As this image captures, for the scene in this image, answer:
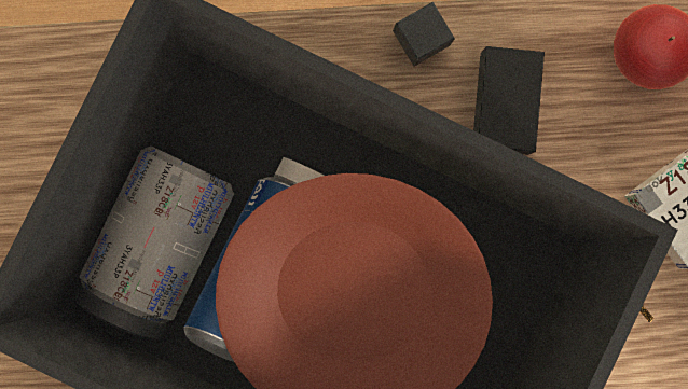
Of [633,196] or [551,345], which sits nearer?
[551,345]

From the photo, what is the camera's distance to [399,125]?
2.593ft

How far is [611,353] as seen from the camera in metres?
0.723

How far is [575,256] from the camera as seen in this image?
0.923 metres

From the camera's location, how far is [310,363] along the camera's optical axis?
0.818 meters

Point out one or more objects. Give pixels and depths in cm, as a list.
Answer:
- block [423,33]: 91.5 cm
- plate [354,300]: 80.4 cm
- jar [152,244]: 85.0 cm

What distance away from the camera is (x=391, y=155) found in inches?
37.10

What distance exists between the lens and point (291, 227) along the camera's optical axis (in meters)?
0.783

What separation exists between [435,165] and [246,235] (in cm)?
20.6

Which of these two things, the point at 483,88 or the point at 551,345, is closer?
the point at 551,345

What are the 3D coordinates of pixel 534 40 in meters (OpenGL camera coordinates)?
(0.161, 0.130, -0.954)

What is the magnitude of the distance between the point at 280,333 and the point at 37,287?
17.8cm

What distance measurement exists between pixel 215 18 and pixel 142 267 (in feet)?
0.728

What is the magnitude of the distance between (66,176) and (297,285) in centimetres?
18.2

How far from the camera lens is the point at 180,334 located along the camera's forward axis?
929 mm

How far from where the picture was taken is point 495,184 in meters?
0.856

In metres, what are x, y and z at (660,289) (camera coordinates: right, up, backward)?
(0.264, -0.079, -0.947)
